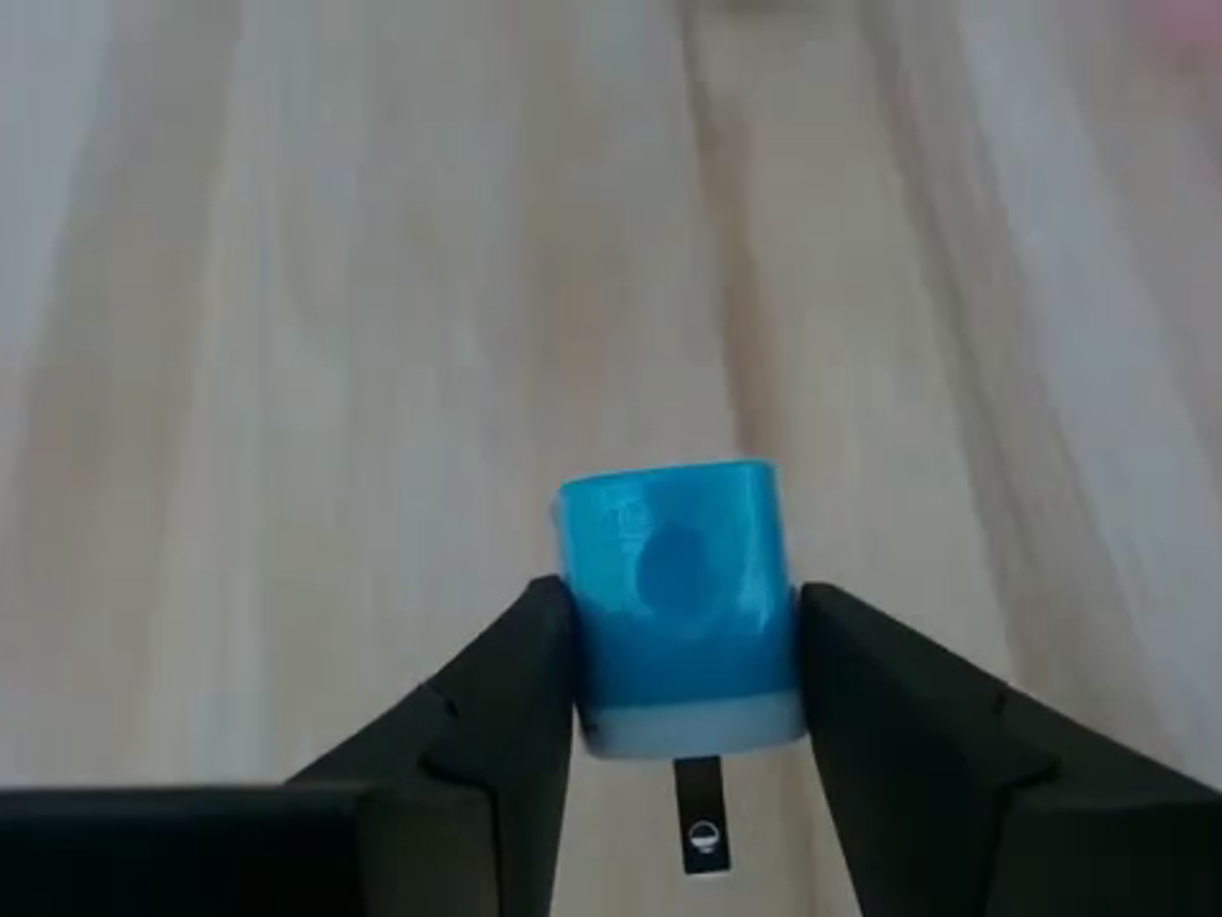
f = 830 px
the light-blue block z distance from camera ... 3.5 in
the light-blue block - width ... 0.9 in
